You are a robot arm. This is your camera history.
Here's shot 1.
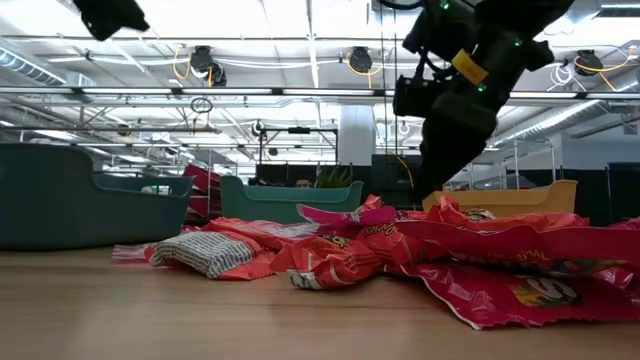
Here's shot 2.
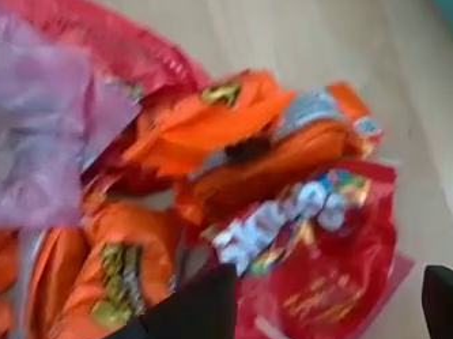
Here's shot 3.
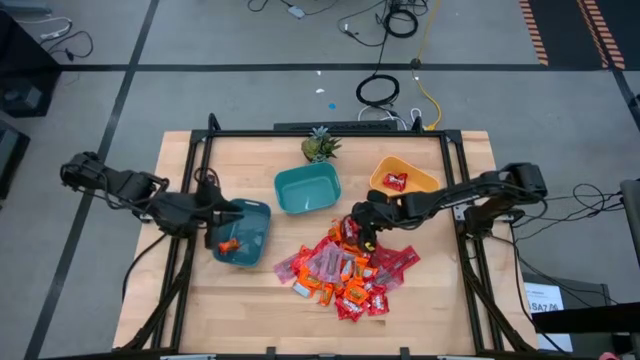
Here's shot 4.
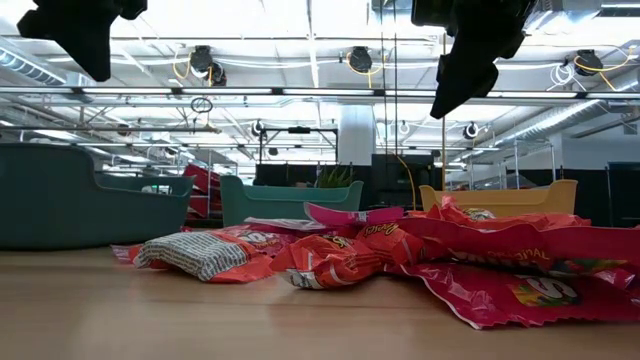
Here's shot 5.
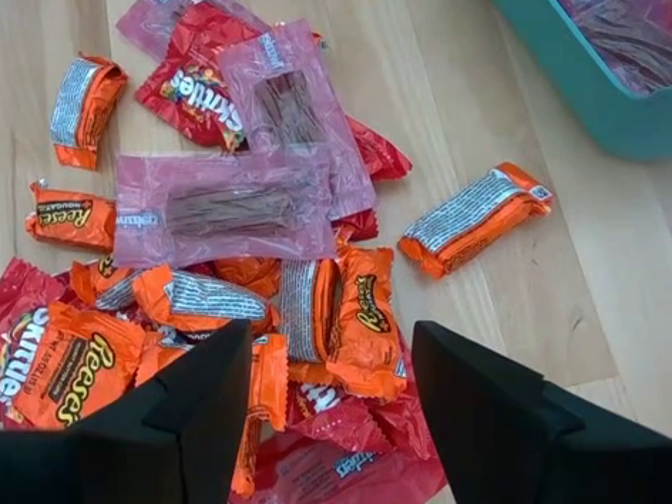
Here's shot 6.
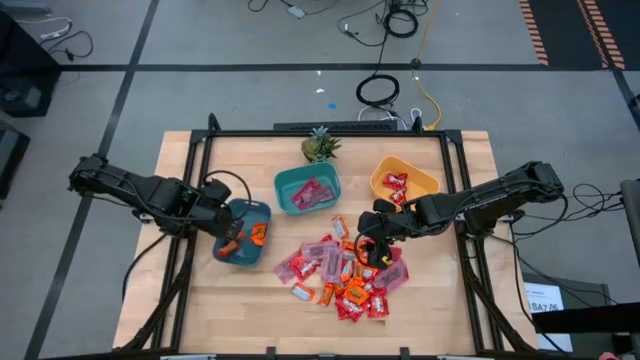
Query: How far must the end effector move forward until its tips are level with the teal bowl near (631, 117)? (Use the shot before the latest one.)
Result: 116 millimeters
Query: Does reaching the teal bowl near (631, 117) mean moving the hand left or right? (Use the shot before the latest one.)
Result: right
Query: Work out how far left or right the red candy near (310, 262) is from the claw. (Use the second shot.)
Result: 5 millimeters left
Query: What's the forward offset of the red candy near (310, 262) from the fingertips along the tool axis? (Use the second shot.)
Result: 19 millimeters
